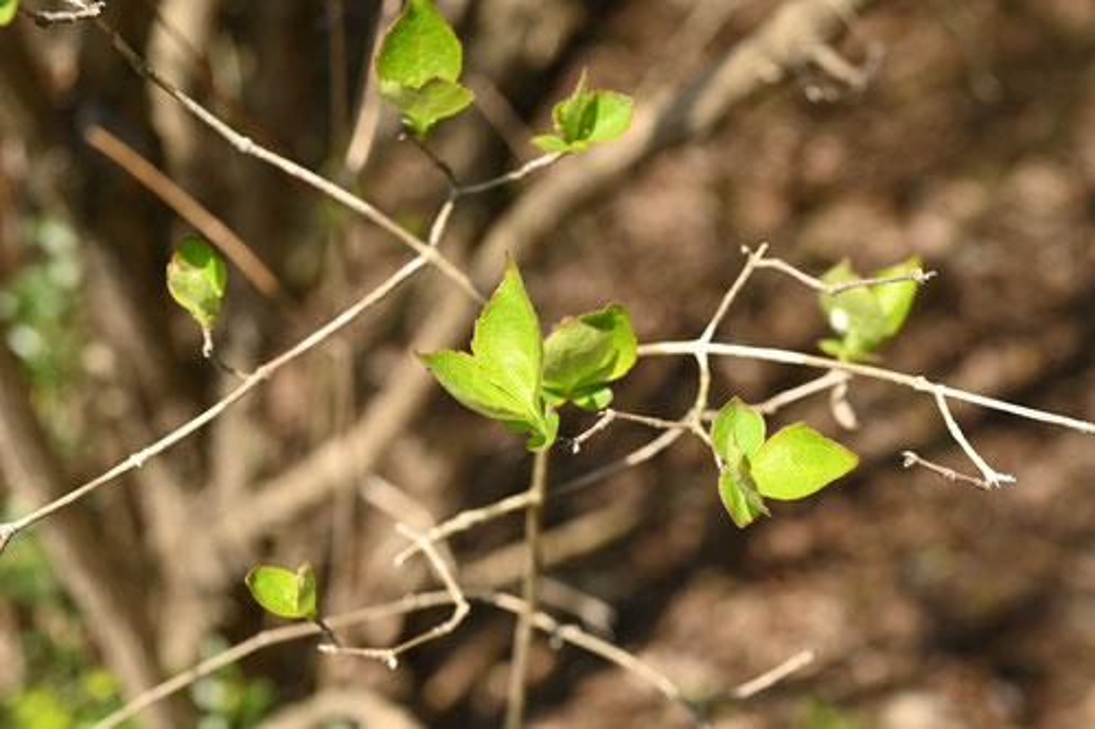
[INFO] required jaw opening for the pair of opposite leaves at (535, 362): 0.036m.
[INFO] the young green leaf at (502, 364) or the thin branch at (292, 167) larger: The thin branch.
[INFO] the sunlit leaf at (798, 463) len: 0.019m.
